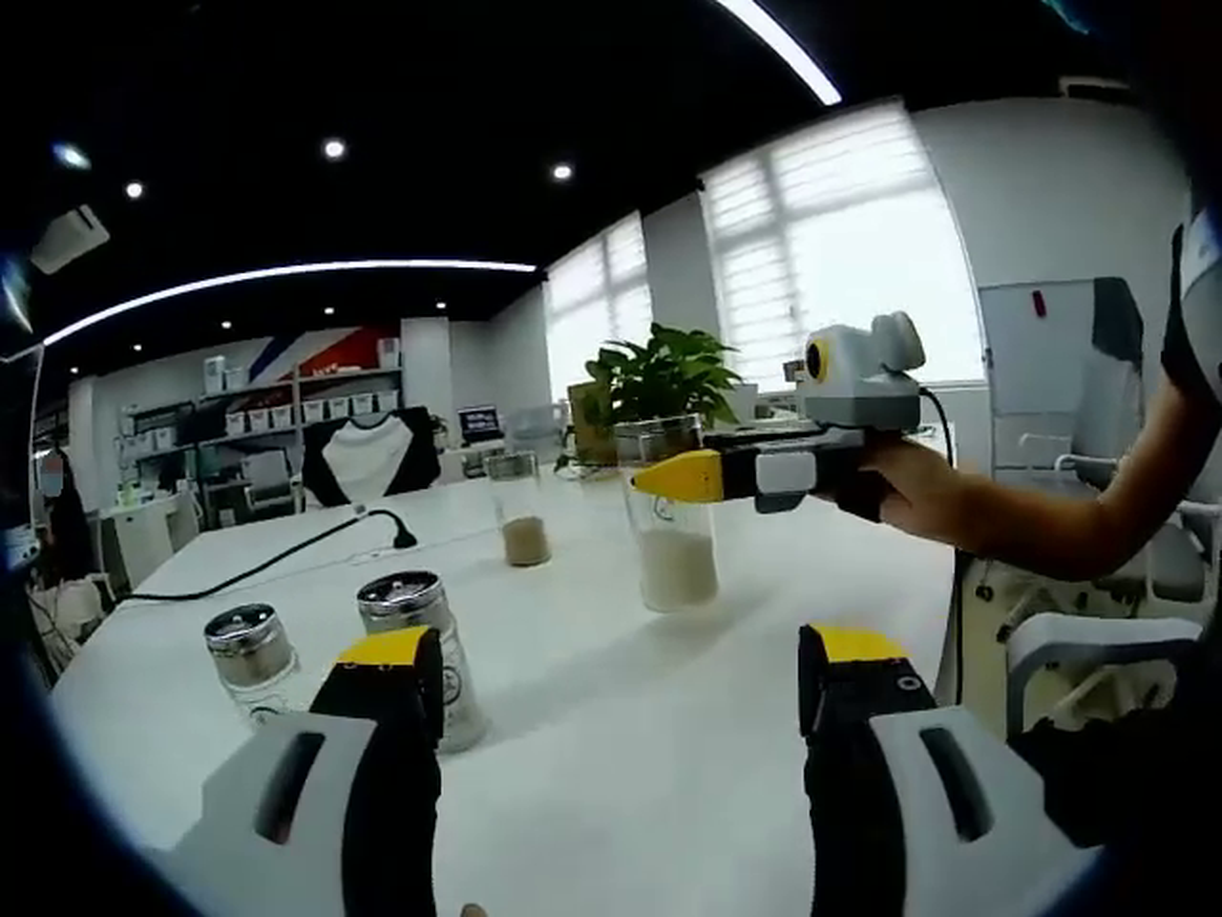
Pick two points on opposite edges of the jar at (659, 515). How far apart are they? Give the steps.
Real size ≈ 4.8 cm
Edges: (631, 519), (709, 509)
Size in the image = sqrt((709 - 631)^2 + (519 - 509)^2) = 79 px
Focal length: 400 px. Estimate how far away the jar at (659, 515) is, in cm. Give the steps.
Distance = focal length * real size / size in the image = 400 * 4.8 / 79 = 24.3 cm
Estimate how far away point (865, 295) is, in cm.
187.7
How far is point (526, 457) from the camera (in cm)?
42.0
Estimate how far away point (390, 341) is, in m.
4.389
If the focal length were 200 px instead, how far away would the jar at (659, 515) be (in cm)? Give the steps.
Distance = focal length * real size / size in the image = 200 * 4.8 / 79 = 12.2 cm
